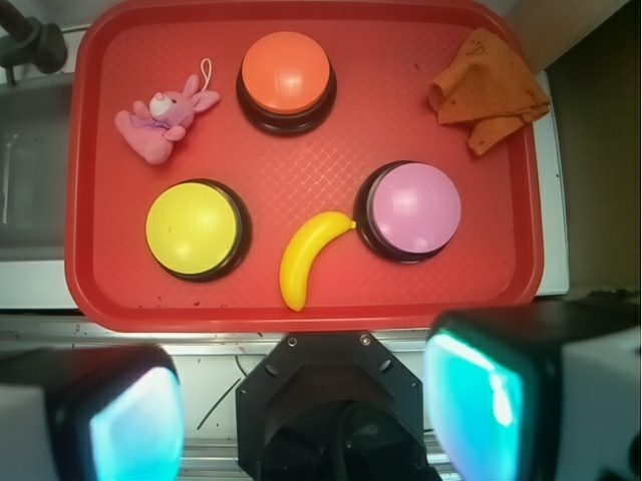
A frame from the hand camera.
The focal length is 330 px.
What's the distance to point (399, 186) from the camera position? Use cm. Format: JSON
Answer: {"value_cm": 25.0}
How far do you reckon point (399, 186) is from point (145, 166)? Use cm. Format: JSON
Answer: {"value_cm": 21.3}
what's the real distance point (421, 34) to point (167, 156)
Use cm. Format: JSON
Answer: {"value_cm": 25.6}
